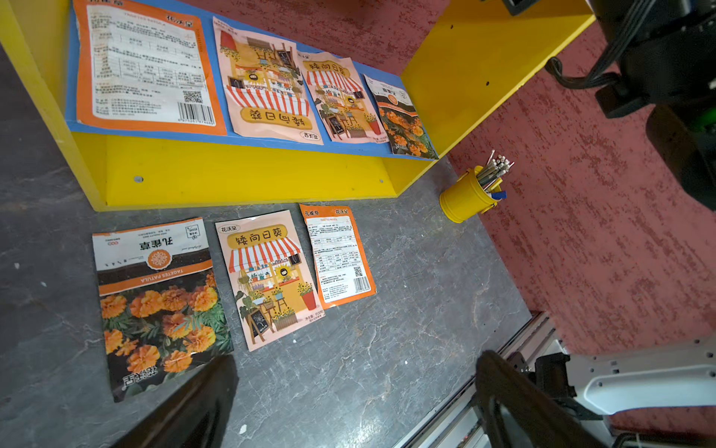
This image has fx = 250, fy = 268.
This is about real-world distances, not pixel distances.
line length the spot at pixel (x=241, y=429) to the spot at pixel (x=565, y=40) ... 0.591 meters
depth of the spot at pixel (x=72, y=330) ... 0.253 meters
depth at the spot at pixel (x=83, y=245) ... 0.284 meters
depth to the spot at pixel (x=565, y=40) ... 0.320 meters
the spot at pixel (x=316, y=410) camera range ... 0.329 meters
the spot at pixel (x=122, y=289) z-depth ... 0.283 meters
